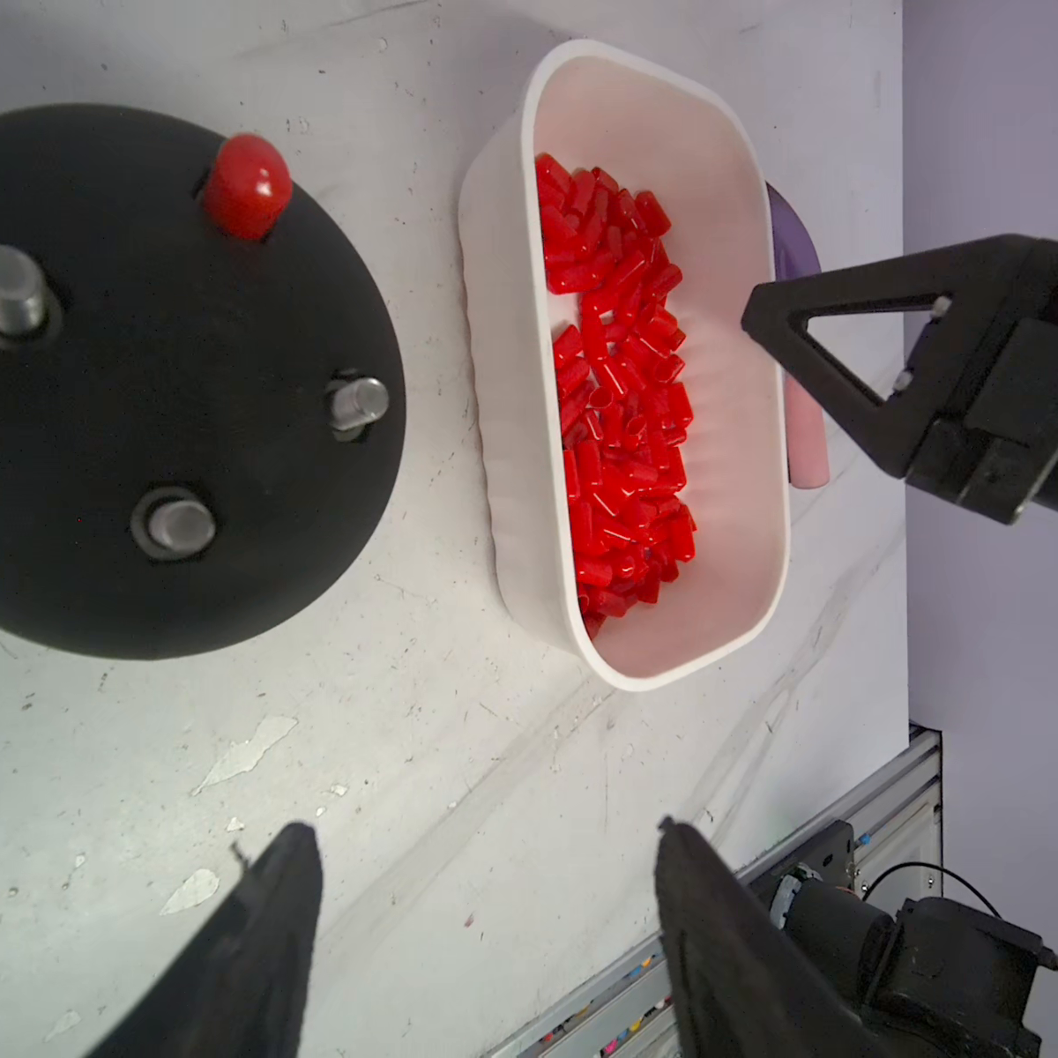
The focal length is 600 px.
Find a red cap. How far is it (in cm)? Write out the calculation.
Position in the image: (250, 189)
Endpoints: (226, 233), (270, 145)
Size in pixels = √((270 − 226)² + (233 − 145)²) = 98 px
Real size ≈ 1.6 cm
Depth = focal length × real size / size in pixels = 600 × 1.6 / 98 = 9.8 cm
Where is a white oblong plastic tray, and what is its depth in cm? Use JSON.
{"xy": [609, 112], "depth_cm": 27.0}
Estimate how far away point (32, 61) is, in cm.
18.2
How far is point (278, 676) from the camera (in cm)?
22.7
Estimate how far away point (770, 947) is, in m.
0.068
